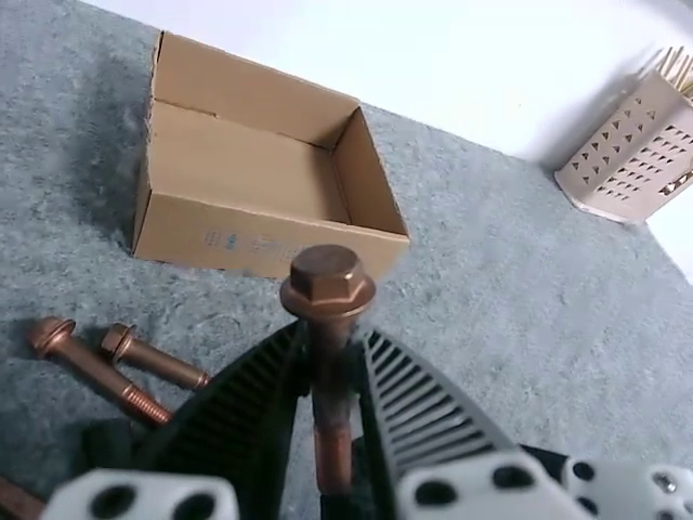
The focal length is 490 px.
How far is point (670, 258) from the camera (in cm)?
64.2
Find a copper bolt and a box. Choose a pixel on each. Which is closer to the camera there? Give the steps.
Copper bolt: at (326, 285), depth ≈ 9.8 cm
Box: at (260, 232), depth ≈ 26.3 cm
Comparison: 9.8 < 26.3
Closer to the camera: copper bolt
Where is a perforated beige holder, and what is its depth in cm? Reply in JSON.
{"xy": [639, 146], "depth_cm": 55.5}
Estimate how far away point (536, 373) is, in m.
0.36
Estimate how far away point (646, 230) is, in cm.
66.5
